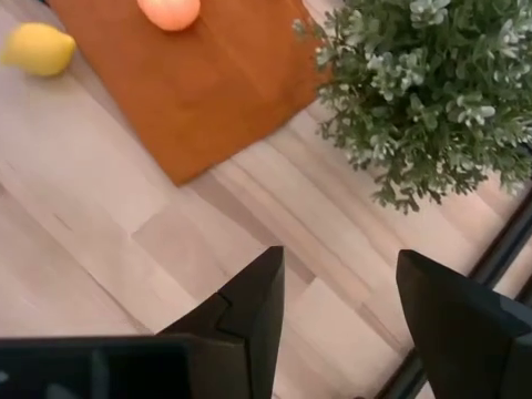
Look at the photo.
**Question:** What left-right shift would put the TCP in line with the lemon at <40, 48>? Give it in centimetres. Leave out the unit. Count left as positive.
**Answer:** 24.1

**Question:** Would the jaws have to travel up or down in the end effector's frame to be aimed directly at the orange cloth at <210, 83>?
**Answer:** up

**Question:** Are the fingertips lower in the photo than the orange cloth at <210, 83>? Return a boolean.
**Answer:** True

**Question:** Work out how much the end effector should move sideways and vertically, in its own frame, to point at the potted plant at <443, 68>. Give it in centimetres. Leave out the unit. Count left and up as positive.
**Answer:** (-7.3, 5.6)

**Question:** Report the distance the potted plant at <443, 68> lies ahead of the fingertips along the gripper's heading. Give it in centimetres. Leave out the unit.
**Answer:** 13.1

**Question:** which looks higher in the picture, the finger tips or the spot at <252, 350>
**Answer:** The finger tips

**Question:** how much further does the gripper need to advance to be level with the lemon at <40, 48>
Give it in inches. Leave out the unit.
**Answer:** 9.7

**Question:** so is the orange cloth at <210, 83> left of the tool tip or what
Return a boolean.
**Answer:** True

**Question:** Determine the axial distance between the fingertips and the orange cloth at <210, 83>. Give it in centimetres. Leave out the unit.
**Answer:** 28.6

